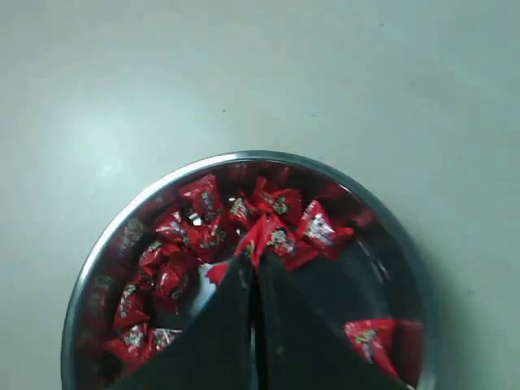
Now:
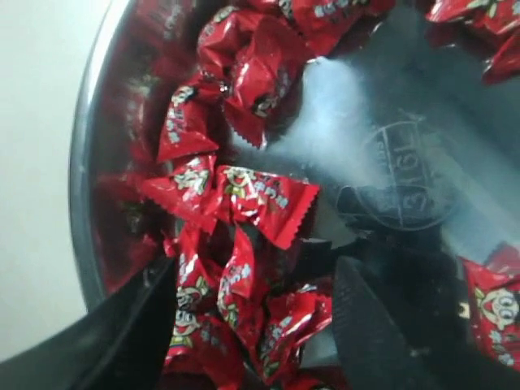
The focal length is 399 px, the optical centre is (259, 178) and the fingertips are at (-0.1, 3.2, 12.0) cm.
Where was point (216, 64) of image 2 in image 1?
[149, 273]
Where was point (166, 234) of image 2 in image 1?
[116, 375]
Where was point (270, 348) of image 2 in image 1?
out of view
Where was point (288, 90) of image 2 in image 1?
[188, 283]
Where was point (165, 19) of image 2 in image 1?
[120, 246]
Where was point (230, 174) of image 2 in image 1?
[156, 333]
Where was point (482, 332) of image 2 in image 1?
out of view
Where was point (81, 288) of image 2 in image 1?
out of view
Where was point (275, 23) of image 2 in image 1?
[180, 253]
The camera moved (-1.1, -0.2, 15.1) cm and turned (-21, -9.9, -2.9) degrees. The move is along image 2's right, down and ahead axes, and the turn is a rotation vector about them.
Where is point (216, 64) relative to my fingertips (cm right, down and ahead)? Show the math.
In image 1: (149, 273)
Lens distortion: small
Without the rotation = (149, 273) rotated by (21, 9.9, 2.9) degrees = (222, 120)
Shift in y = 120 − 64 = 56 px
Pixels from centre = 120 − 178 = -58 px
Depth = (focal length × move down − pixels from centre × move ahead) ÷ shift = (399 × (-0.2) − (-58) × 15.1) ÷ 56 = (-79.8 − (-875.8)) ÷ 56 = 796 ÷ 56 = 14.2 cm
Right of the camera = (x − centre x) × depth ÷ focal length = (216 − 259) × 14.2 ÷ 399 = -1.5 cm
Down from the camera = (y − centre y) × depth ÷ focal length = (64 − 178) × 14.2 ÷ 399 = -4.1 cm
Offset = (right, down, depth) − fingertips = (-1.5, -4.1, 14.2) − (-0.1, 3.2, 12.0) = (-1.4, -7.3, 2.2) cm
Between the fingers? no
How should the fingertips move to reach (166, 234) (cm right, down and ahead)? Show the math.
In image 1: (116, 375)
Lens distortion: small, but the shift is too small to rely on once the turn is undone
Depth by eye ≈ 16.3 cm
Right of the camera = (x − centre x) × depth ÷ focal length = (166 − 259) × 16.3 ÷ 399 = -3.8 cm
Down from the camera = (y − centre y) × depth ÷ focal length = (234 − 178) × 16.3 ÷ 399 = 2.3 cm
Offset = (right, down, depth) − fingertips = (-3.8, 2.3, 16.3) − (-0.1, 3.2, 12.0) = (-3.7, -0.9, 4.3) cm
Between the fingers? no
